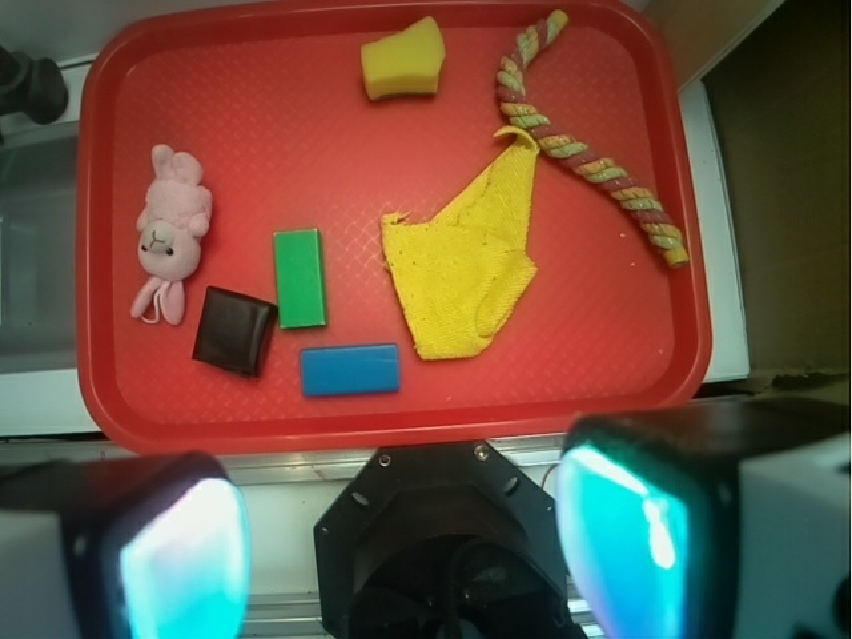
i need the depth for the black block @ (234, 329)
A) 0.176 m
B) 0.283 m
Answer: B
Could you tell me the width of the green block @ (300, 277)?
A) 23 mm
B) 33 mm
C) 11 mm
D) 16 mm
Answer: B
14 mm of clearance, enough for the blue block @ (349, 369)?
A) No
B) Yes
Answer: A
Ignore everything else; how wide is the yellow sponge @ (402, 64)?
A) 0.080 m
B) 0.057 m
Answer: B
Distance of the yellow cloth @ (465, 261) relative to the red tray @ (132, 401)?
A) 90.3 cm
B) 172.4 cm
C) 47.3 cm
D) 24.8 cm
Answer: D
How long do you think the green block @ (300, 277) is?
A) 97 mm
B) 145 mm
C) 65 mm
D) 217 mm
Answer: C
